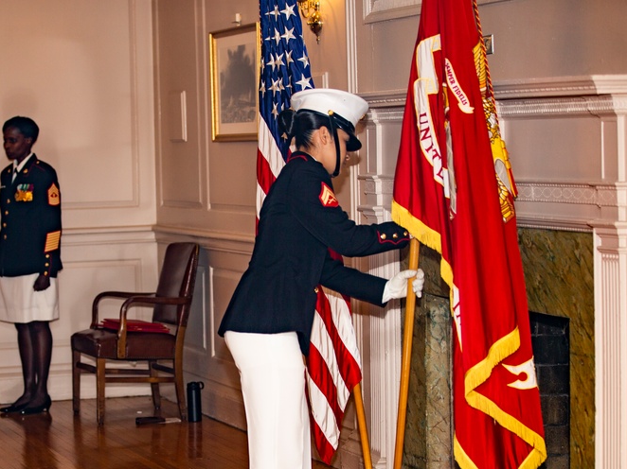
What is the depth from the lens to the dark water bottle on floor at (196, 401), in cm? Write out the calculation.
Edge pixels: (195, 380), (195, 422)
Physical size across the line of sight ≈ 25.9 cm
Apparent size = 422 - 380 = 42 px
Focal length ≈ 1260 px
Distance from the camera = focal length * physical size / apparent size = 1260 * 25.9 / 42 = 777.0 cm
